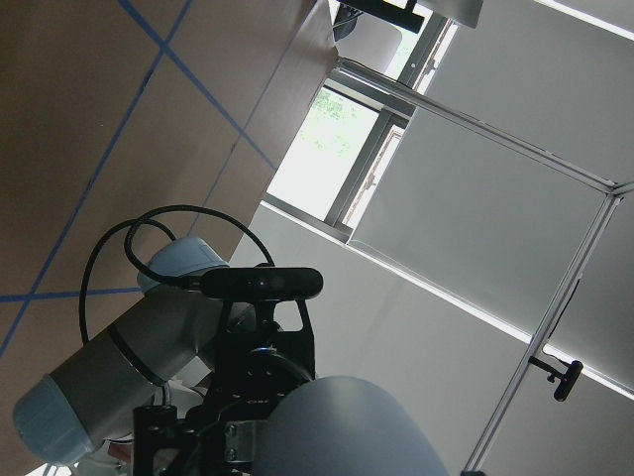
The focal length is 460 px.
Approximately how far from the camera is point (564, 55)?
2412mm

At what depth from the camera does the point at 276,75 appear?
106.4 cm

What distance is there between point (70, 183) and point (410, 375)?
6.726 feet

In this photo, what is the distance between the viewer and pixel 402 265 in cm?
244.6

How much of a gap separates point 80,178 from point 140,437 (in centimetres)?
41.4

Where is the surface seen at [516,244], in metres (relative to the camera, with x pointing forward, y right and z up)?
(2.351, 1.020, -0.023)

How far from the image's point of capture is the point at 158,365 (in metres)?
0.44

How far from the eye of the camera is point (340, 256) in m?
2.43

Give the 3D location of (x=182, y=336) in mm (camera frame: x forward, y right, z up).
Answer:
(448, -131, -94)

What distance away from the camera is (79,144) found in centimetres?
59.0

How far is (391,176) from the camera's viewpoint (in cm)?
248.0

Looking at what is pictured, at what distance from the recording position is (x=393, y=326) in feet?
7.75

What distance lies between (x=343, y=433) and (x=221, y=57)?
2.382 feet

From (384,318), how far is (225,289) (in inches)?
81.57

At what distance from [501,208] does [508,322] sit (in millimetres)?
583

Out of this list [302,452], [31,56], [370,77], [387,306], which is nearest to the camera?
[302,452]

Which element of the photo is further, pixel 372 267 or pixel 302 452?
pixel 372 267

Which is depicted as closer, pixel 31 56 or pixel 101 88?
pixel 31 56

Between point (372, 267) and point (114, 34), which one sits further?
point (372, 267)

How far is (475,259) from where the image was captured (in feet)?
7.82

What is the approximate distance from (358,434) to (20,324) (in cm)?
61.6

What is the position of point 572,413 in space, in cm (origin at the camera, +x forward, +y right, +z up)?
(219.6, 122.2, -82.9)

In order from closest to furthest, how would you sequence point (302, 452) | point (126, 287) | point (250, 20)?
point (302, 452) < point (250, 20) < point (126, 287)
